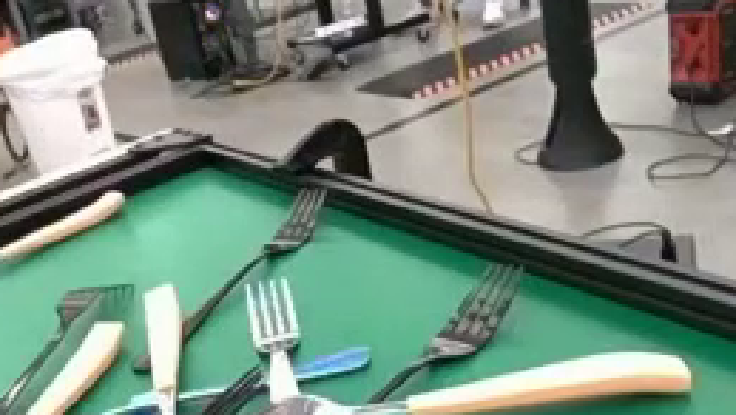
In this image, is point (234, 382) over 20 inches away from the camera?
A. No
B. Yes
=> A.
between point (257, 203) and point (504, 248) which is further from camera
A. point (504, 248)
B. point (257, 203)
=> B.
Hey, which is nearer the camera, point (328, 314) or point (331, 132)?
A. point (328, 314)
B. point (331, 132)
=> A.
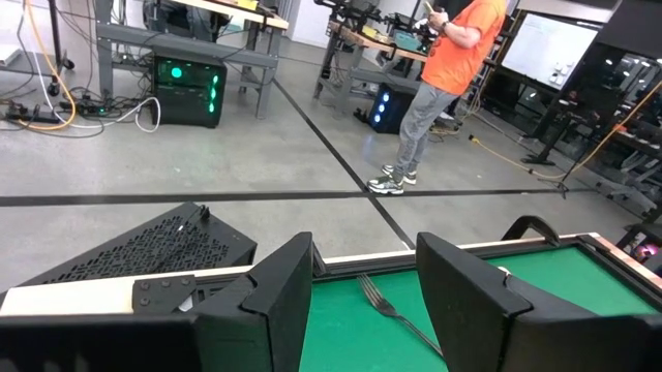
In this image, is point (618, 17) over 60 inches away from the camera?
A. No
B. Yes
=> B.
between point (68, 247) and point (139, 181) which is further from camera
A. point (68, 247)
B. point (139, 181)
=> B.
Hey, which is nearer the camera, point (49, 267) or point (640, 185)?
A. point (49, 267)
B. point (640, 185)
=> A.
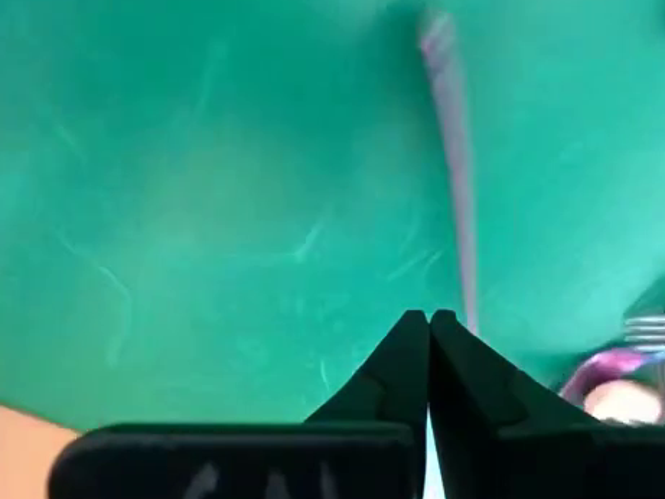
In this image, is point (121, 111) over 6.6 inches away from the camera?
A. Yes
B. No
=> B.
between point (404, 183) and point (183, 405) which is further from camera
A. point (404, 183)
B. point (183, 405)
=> B.
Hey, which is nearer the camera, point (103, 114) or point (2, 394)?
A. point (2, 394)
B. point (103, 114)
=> B.
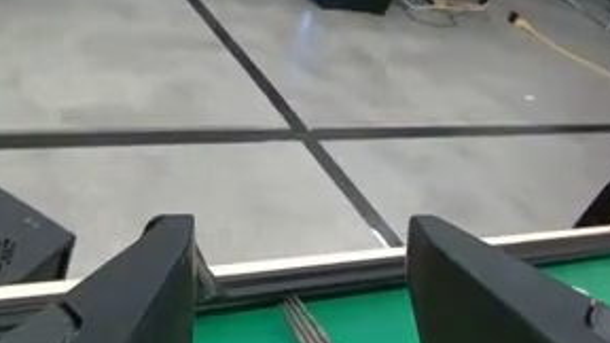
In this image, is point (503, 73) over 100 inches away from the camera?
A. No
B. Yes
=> B.
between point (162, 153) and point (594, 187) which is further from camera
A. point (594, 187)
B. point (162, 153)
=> A.
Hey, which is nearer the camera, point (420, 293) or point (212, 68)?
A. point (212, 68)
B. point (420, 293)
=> B.
